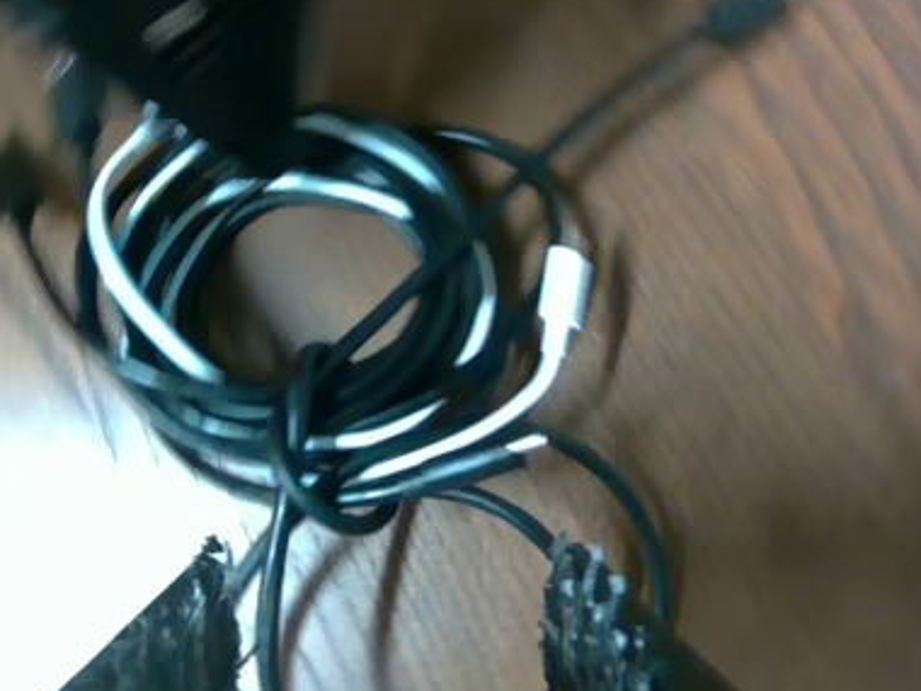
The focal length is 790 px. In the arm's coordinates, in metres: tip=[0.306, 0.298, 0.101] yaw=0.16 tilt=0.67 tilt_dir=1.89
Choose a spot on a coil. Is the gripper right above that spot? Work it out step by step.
Coil: at (311, 321)
Going straight down, the gripper lands at: (428, 572)
Error right in the image: about -0.032 m
Error up in the image: about 0.067 m
Image right, in the arm's axes = (cos(yaw), sin(yaw)) = (cos(0.16), sin(0.16)) = (0.987, 0.159)
Image up, in the arm's axes = (-sin(yaw), cos(yaw)) = (-0.159, 0.987)
Move = error right * image right + error up * image up = -0.032 * (0.987, 0.159) + 0.067 * (-0.159, 0.987) = (-0.042, 0.061) m
New position = tip + move = (0.306, 0.298) + (-0.042, 0.061) = (0.264, 0.359) m
Length of the move = sqrt((-0.042)^2 + 0.061^2) = 0.074 m
Lined up (within 0.02 m)? 0.074 >= 0.02, so no
